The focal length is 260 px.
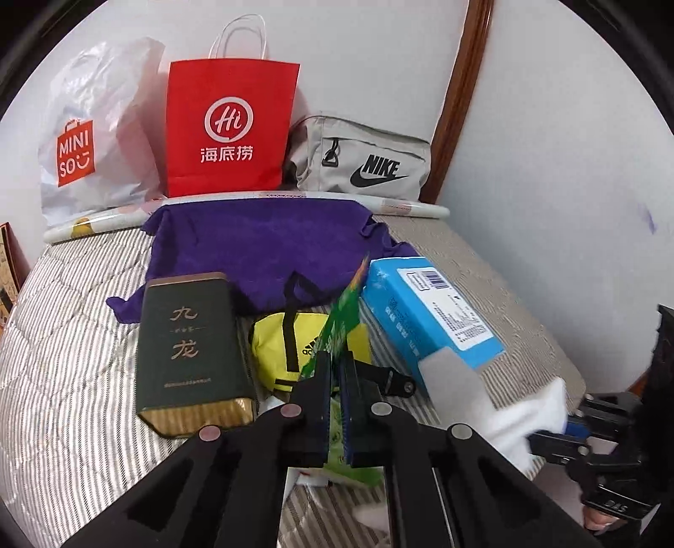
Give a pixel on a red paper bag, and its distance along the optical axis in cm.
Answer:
[228,131], 35.6 cm

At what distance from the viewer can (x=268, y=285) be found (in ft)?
0.808

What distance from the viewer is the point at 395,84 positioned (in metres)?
0.500

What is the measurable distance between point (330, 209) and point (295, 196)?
6.5 cm

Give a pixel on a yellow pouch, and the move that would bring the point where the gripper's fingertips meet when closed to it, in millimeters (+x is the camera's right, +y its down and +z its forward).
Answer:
(278,350), offset (-45, 13, 80)

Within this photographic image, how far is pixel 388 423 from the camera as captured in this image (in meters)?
0.071

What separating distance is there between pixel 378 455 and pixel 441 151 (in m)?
0.831

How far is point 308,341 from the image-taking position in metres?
0.230

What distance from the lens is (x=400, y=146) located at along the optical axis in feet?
1.667

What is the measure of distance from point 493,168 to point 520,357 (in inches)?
20.78

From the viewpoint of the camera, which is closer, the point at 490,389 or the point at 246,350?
the point at 246,350

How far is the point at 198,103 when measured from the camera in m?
0.298

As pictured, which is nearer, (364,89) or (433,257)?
(433,257)

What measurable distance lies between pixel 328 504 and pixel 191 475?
14.9 centimetres

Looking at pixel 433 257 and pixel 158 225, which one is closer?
pixel 158 225

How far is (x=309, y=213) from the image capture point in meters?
0.424

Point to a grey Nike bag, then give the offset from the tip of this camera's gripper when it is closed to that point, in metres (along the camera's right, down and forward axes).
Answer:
(362, 160), offset (0.060, -0.301, 0.342)

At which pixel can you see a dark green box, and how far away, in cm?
(190, 346), 15.0 cm

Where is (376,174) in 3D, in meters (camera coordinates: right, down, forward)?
(0.091, -0.247, 0.495)

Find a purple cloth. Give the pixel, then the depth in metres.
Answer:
[261, 245], 0.348 metres

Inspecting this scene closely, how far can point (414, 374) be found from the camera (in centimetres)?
24.5

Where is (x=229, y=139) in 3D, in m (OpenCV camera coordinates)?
(-0.180, -0.267, 0.367)

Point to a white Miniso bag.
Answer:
[93,139]
